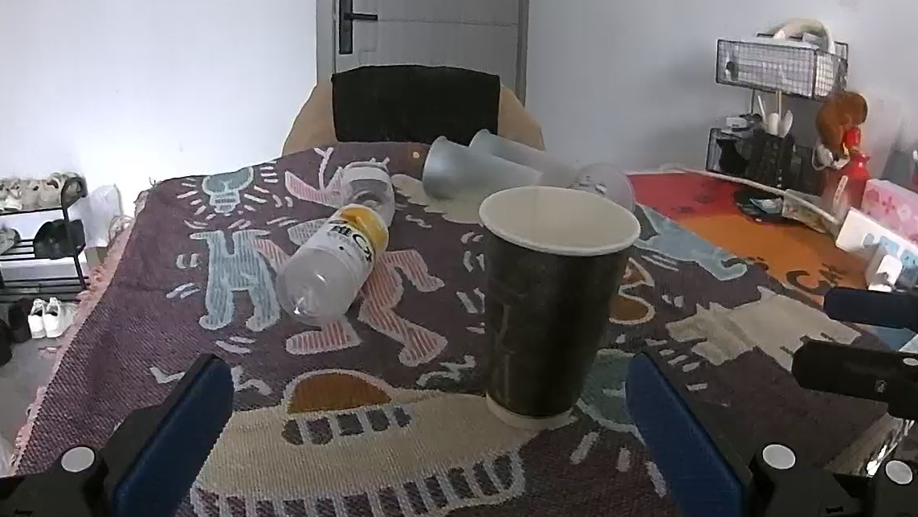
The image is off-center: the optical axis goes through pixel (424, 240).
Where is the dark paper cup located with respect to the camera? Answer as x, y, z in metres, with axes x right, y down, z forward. (0.057, 0.040, 0.239)
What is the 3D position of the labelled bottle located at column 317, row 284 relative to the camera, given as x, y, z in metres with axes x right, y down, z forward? (-0.083, 0.051, 0.370)
